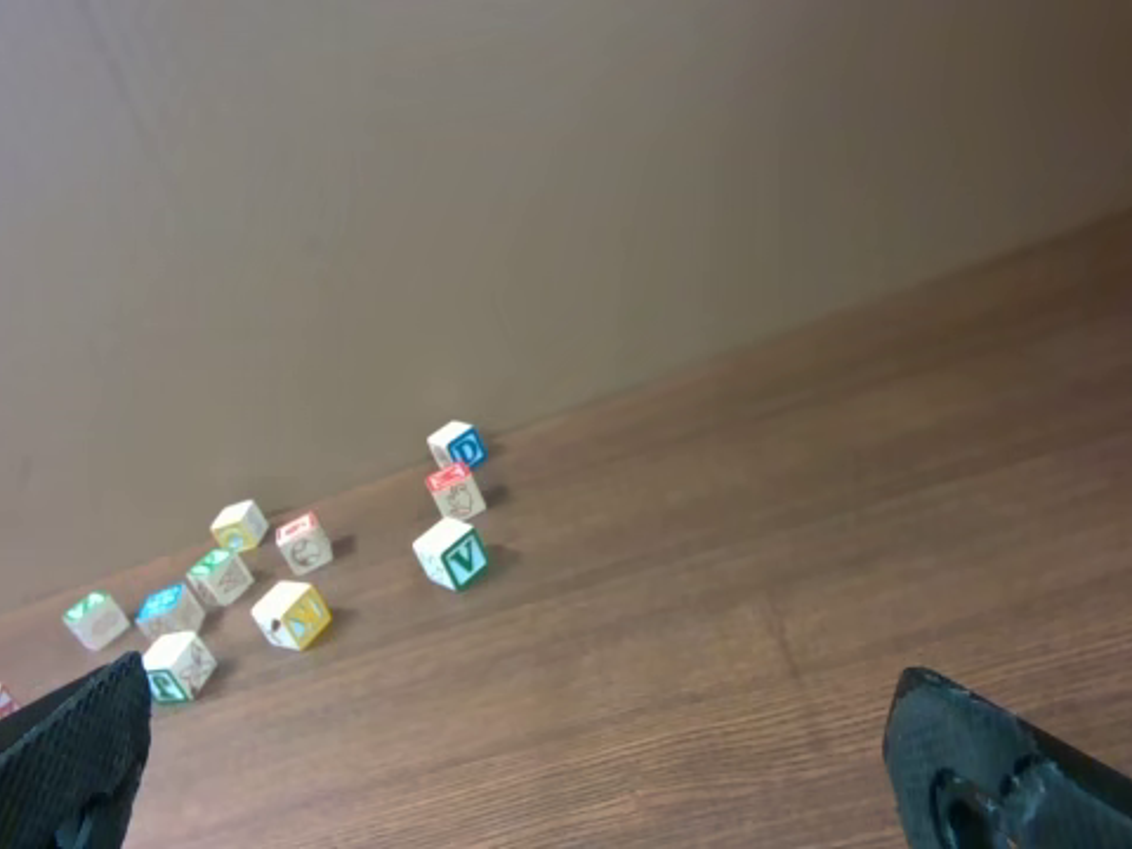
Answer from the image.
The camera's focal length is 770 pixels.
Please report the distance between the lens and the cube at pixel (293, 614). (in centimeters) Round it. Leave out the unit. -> 46
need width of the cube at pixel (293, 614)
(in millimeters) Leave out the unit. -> 42
